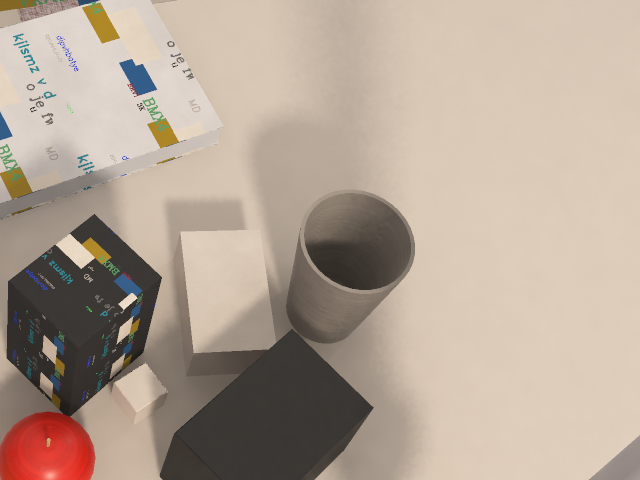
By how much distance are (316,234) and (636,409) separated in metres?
0.302

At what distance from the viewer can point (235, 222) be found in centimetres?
102.5

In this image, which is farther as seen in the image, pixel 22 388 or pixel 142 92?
pixel 142 92

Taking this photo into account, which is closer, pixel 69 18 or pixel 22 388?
pixel 22 388

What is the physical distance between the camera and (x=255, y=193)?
104.2 cm

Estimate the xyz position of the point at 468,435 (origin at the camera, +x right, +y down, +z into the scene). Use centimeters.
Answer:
(11.5, 15.1, 97.9)

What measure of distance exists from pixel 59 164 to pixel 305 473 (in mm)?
322

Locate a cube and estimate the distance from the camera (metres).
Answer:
(139,393), 0.907 metres

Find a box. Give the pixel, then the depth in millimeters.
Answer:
(270, 421), 852 millimeters

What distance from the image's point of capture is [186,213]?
101.9 cm

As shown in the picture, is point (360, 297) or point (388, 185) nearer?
point (360, 297)

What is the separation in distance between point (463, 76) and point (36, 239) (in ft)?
1.365

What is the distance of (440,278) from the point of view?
1.042 meters

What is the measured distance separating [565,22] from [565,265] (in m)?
0.267

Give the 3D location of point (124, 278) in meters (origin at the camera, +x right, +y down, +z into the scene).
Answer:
(-0.129, 0.025, 0.838)

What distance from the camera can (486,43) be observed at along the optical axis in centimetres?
117.6

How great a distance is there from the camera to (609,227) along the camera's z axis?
1.105 metres

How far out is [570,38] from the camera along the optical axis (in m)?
1.202

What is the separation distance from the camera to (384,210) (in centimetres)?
93.2
